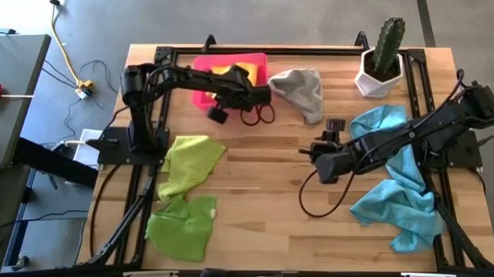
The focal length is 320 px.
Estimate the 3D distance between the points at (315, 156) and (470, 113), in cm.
36.9
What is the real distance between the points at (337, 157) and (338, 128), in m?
0.15
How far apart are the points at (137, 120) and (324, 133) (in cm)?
49.8
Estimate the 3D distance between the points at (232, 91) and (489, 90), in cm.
58.9
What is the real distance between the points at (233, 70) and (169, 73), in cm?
29.8
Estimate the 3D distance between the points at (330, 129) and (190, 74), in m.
0.39
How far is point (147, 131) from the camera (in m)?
0.89
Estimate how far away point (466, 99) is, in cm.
69.7
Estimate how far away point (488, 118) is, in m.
0.67
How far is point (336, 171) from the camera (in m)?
0.73
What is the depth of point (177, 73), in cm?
72.0
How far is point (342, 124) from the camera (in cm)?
86.8
